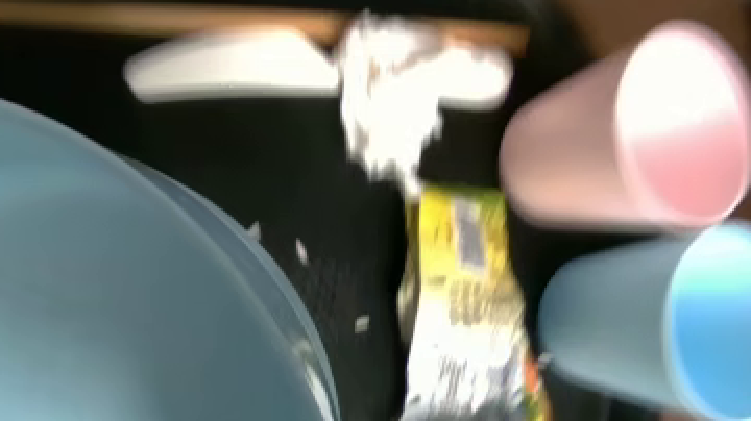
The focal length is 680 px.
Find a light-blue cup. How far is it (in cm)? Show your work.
Location: (668, 317)
Edge pixels: (653, 240), (691, 414)
Size in pixels = √((691 - 653)² + (414 - 240)²) = 178 px
Actual size ≈ 6.8 cm
Distance from the camera = focal length · actual size / size in pixels = 680 · 6.8 / 178 = 26.0 cm
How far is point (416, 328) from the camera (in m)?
0.267
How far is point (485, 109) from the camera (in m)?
0.319
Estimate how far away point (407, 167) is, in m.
0.280
